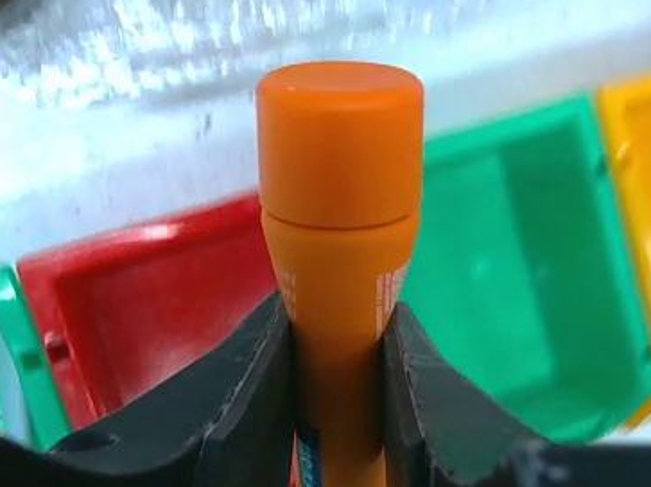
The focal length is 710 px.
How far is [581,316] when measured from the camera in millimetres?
354

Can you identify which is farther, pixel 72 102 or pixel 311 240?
pixel 72 102

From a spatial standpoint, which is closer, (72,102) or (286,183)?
(286,183)

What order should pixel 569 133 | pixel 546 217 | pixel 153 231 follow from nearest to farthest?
pixel 153 231
pixel 569 133
pixel 546 217

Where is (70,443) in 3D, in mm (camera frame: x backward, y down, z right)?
(-74, 21, -26)

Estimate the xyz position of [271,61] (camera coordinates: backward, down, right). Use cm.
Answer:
(-34.3, -8.9, -2.6)

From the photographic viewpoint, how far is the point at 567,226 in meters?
0.336

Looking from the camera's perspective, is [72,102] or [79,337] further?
[72,102]

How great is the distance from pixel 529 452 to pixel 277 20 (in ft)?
1.094

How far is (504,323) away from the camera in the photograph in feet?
1.252

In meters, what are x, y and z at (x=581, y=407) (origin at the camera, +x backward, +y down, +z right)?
(-0.353, 0.083, 0.131)

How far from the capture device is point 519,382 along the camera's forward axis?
0.384 meters

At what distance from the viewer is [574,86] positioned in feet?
1.266

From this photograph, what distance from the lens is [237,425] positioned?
81mm

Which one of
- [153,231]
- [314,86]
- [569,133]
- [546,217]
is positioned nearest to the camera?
[314,86]

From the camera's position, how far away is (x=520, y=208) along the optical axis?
0.371 m

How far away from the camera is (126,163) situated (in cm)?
33.0

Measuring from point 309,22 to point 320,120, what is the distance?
10.32 inches

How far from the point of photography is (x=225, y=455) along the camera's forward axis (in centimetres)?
7.0

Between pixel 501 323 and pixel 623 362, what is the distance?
0.070m

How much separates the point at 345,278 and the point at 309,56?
25.3cm

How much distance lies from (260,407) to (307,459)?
53mm
